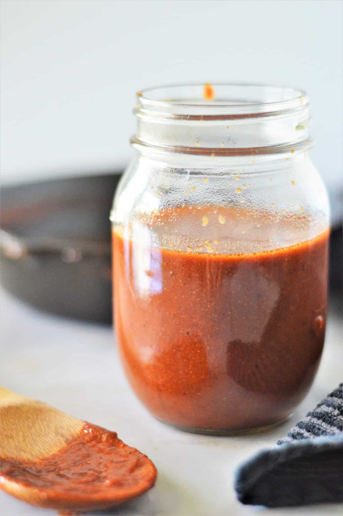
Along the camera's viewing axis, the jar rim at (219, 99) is 37.5 cm out.
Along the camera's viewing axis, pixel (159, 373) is 33.5 cm out.
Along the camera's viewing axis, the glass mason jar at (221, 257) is 31.6 cm out.
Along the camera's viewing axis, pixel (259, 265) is 31.7 cm out.
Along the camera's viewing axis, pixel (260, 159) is 32.3 cm out.
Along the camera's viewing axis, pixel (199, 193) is 32.4 cm out.
